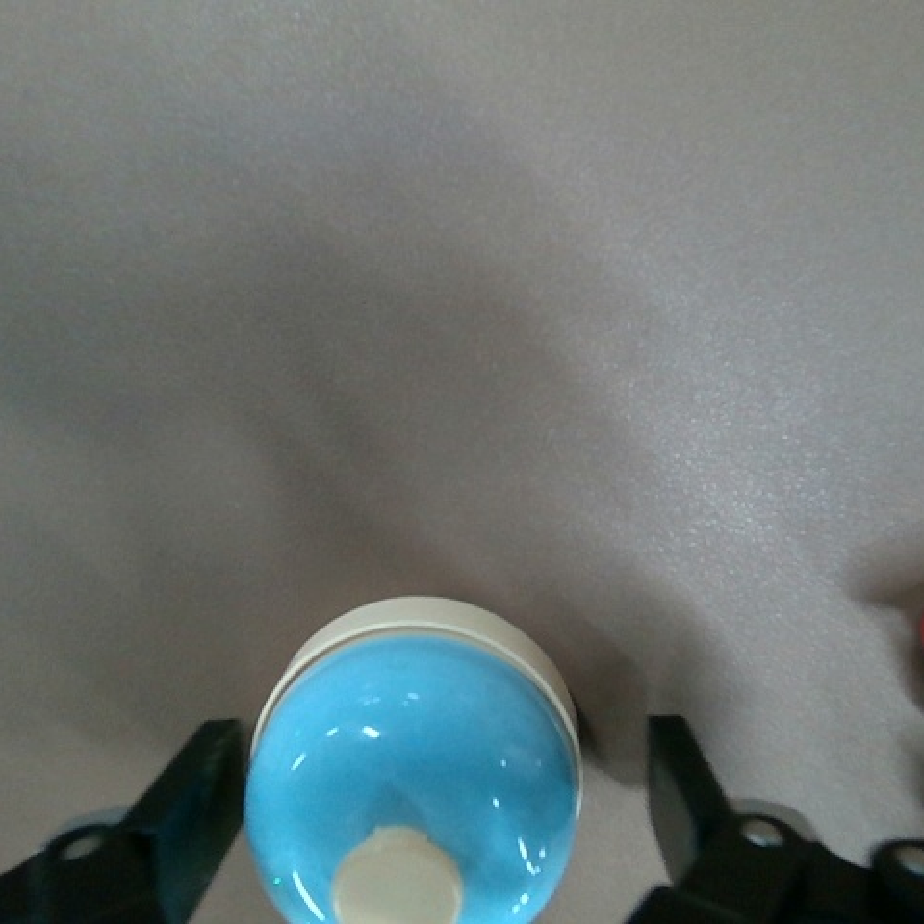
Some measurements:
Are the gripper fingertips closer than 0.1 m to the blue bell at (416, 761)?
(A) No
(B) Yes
B
